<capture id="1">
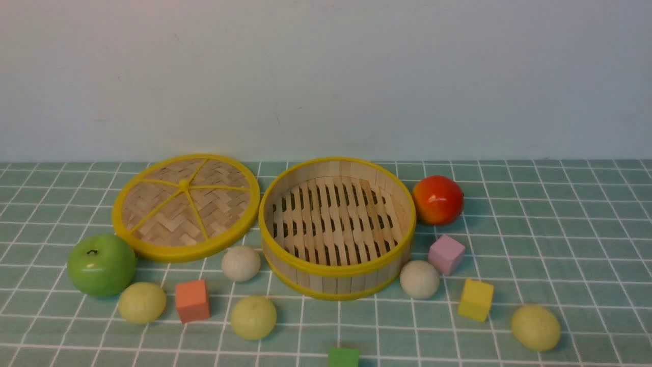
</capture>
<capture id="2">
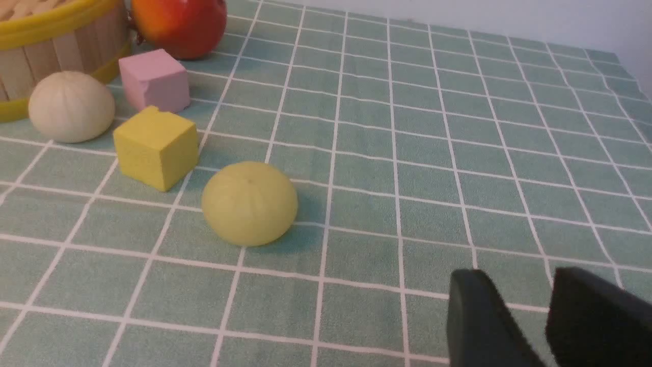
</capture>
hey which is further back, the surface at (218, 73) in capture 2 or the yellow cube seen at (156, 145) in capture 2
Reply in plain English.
The surface at (218, 73) in capture 2 is further.
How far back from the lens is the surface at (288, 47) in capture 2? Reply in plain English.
I'd estimate 46.3 centimetres.
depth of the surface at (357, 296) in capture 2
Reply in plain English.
Close to 26.2 centimetres.
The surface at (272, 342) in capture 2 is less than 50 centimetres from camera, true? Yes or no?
Yes
